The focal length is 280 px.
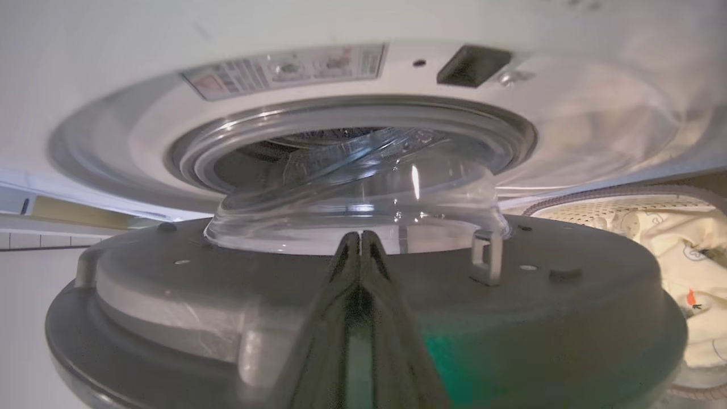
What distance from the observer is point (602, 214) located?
38.8 cm

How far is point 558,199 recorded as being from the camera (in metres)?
0.36

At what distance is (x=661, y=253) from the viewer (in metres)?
0.35

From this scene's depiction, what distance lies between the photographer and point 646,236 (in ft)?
1.27
